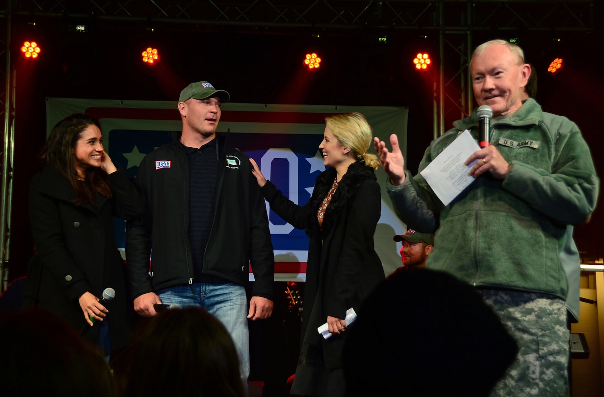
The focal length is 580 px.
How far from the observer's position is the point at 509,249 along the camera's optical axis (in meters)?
1.95

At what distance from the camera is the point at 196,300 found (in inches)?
125

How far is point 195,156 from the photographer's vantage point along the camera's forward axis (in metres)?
3.46

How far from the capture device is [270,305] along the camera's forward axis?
3.39 m

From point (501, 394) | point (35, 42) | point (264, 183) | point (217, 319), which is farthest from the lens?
point (35, 42)

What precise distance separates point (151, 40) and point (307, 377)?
4246mm

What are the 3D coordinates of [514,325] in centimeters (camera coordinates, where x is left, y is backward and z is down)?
(-69, -189, 41)

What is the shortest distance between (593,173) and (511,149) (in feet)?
0.91

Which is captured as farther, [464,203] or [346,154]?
[346,154]

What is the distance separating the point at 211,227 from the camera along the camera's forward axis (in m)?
3.27

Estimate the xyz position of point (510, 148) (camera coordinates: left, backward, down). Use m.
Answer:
(-0.74, -2.07, -0.18)

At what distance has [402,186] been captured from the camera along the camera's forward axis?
7.11 feet

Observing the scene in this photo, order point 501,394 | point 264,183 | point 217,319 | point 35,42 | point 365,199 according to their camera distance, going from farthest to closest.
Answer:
point 35,42, point 264,183, point 365,199, point 501,394, point 217,319

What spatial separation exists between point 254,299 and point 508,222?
69.2 inches

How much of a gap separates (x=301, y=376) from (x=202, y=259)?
2.72 feet

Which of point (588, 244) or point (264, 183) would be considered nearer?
point (264, 183)

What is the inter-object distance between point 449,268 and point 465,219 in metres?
0.18

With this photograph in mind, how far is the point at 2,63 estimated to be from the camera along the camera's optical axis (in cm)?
604

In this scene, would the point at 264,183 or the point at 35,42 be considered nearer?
the point at 264,183

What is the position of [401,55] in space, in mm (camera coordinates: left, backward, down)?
(-1066, -6223, -1529)

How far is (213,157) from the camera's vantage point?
11.4 feet

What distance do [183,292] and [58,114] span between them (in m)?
3.55

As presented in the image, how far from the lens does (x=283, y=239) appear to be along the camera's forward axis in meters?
5.90
